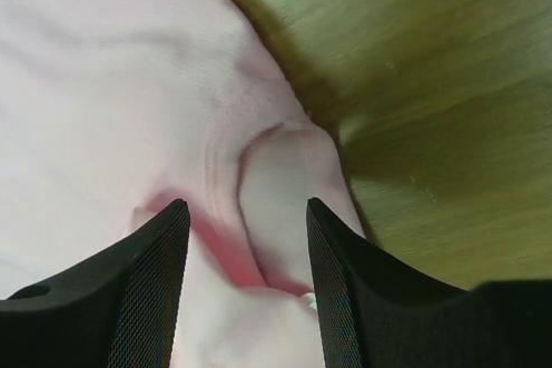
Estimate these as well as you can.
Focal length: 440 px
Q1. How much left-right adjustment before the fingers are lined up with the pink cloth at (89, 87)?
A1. 68 millimeters left

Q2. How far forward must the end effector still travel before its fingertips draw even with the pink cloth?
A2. ~60 millimeters

